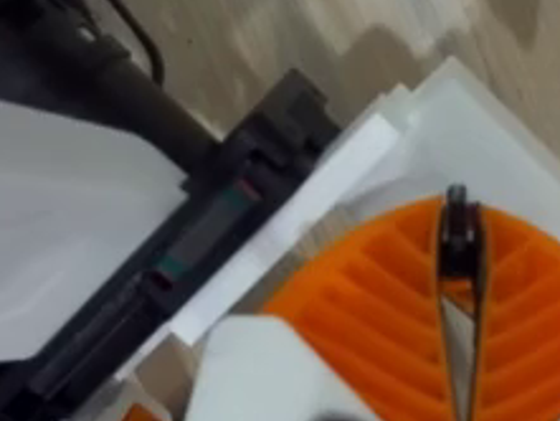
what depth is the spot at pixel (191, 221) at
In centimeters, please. 21.6 centimeters
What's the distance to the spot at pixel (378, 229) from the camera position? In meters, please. 0.180 meters
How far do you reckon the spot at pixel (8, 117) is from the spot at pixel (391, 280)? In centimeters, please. 7.8 centimeters
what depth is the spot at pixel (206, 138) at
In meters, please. 0.248 meters
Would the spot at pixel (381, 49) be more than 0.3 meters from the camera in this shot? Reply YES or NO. YES
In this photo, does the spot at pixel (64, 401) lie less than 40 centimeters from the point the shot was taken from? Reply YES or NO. YES
